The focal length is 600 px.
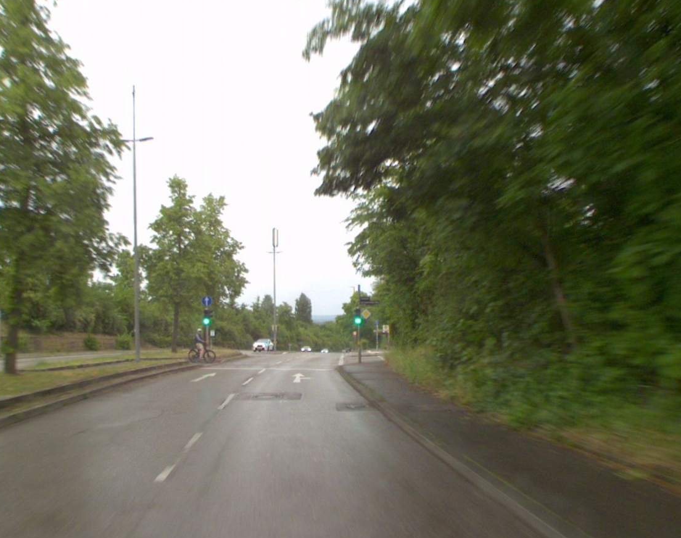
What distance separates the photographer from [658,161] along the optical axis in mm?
6925

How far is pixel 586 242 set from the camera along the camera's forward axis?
11.3 m

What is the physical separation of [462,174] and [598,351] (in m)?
3.00

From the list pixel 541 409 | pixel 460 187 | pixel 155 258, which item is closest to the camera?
pixel 541 409

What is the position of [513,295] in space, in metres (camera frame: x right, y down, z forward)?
(3.24, 0.55, 12.25)

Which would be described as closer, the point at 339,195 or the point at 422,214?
the point at 339,195

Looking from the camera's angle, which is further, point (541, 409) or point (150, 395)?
point (150, 395)

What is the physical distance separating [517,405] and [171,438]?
16.0ft

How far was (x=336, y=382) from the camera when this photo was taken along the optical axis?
18664 mm

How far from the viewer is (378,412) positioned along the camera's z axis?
11218 mm

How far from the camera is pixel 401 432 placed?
880 centimetres

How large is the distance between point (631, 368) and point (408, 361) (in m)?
11.5

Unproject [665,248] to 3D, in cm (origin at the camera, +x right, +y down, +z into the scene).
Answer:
(317, -16, 657)

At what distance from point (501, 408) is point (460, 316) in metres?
6.15

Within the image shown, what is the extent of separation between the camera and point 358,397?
1380cm

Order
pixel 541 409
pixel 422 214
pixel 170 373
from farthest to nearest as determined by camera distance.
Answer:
pixel 170 373 → pixel 422 214 → pixel 541 409

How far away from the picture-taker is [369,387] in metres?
15.1

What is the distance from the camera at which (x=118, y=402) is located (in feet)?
40.9

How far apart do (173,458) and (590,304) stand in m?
5.93

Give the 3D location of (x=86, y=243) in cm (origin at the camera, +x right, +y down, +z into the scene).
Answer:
(-655, -66, 1465)

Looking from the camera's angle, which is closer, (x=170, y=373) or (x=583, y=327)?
(x=583, y=327)

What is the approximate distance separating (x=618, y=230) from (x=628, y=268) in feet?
3.60

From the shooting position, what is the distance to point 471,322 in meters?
14.6
